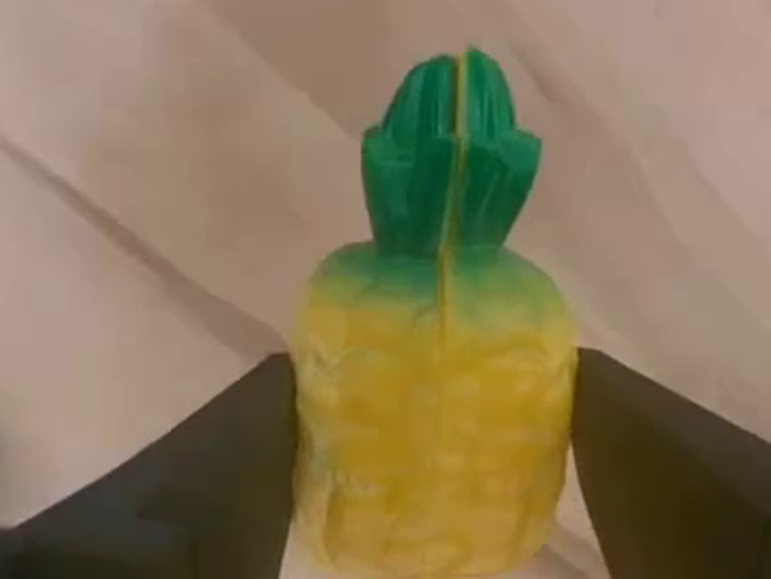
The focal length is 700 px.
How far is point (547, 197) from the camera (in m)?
0.155
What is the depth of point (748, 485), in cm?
6.5
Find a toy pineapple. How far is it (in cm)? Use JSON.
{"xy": [433, 344], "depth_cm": 9.3}
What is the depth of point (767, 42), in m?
0.149
